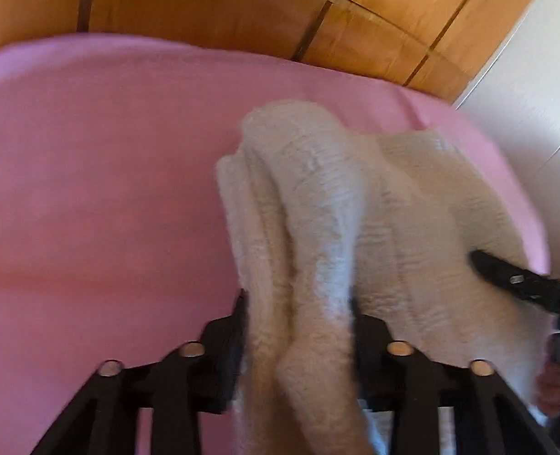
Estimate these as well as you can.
can see the pink bed cover:
True.
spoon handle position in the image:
No spoon handle in this image.
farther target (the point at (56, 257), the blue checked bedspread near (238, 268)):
No blue checked bedspread in view.
